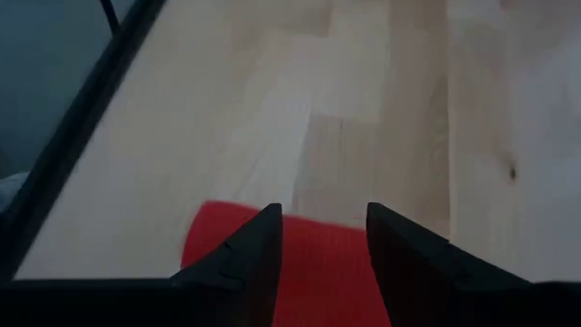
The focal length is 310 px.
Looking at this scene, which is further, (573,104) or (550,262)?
(573,104)

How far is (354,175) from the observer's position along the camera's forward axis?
17.2cm

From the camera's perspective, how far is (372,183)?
0.560 ft

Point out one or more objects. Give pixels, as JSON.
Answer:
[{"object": "roll", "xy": [320, 267]}]

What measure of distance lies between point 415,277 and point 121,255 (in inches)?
5.42

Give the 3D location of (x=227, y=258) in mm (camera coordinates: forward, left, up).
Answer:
(66, 14, -20)

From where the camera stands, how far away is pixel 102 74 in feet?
0.63

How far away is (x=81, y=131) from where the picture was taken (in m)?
0.18

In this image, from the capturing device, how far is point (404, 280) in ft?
0.25

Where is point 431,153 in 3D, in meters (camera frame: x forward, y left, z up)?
(0.180, -0.083, 0.006)

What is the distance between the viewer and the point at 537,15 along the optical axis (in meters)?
0.23

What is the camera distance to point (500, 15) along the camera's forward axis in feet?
0.76

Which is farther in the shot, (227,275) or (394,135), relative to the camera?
(394,135)

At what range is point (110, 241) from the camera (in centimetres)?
15.2

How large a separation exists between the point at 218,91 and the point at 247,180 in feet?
0.20

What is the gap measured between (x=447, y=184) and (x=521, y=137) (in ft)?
0.21

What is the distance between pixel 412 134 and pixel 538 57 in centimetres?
12.3
